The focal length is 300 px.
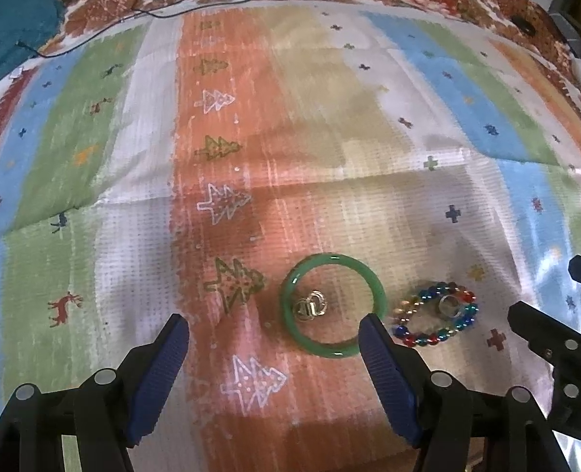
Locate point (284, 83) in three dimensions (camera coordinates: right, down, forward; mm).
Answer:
(-4, -170, 302)

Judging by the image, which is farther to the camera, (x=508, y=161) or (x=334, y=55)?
(x=334, y=55)

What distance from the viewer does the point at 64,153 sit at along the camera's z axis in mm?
244

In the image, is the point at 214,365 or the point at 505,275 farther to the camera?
the point at 505,275

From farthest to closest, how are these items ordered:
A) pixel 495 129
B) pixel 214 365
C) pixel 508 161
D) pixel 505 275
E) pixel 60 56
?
pixel 60 56 > pixel 495 129 > pixel 508 161 > pixel 505 275 > pixel 214 365

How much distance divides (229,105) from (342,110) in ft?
0.378

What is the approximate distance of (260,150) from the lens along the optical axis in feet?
0.836

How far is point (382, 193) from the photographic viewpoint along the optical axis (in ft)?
0.790

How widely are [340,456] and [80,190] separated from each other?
0.982ft

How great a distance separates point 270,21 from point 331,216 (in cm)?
35.4

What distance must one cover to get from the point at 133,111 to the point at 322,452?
0.353m

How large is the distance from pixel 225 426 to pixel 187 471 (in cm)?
4.1

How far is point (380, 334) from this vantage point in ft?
0.324

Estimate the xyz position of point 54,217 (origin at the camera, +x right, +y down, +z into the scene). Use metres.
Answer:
(-0.208, -0.018, 0.206)

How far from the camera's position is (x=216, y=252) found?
20.8 centimetres

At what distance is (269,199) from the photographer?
23.1 centimetres

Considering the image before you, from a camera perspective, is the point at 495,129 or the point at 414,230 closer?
the point at 414,230

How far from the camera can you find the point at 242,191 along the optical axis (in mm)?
233

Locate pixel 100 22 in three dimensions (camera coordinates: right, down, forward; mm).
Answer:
(-377, -443, 400)

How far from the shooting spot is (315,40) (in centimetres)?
35.5

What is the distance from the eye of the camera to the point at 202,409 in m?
0.155

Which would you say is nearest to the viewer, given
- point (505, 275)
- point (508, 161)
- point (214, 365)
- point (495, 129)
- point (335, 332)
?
point (214, 365)

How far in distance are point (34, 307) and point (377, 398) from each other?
0.270 m
